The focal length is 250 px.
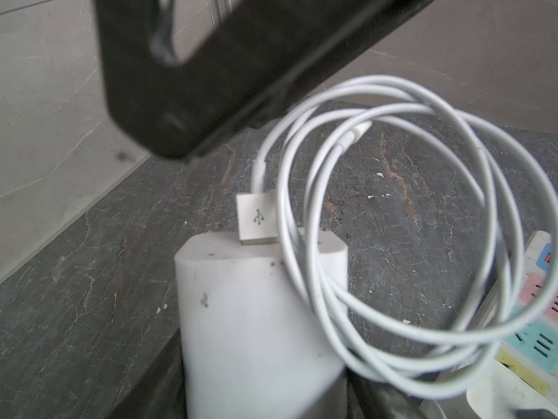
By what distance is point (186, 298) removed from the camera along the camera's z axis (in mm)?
71

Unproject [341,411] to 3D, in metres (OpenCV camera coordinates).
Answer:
(0.018, 0.055, 0.076)

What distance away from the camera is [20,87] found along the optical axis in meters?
0.284

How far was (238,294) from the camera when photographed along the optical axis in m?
0.067

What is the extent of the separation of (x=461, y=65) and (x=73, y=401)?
66.6cm

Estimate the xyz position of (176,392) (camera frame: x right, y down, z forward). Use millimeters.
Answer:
(-29, 49, 72)

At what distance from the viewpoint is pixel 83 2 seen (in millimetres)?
314

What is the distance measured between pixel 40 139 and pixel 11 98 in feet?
0.172

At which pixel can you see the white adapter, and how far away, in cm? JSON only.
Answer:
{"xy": [252, 329], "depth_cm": 6.8}

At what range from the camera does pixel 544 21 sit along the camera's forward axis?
36.2 cm

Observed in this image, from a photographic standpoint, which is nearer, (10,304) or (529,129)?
(10,304)

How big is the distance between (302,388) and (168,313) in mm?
239

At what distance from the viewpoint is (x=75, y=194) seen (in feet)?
1.226

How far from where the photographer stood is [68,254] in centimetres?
32.2

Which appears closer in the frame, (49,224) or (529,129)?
(49,224)

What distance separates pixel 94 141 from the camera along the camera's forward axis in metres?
0.378

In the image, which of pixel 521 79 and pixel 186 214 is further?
pixel 521 79

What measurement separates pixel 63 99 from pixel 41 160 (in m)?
0.084
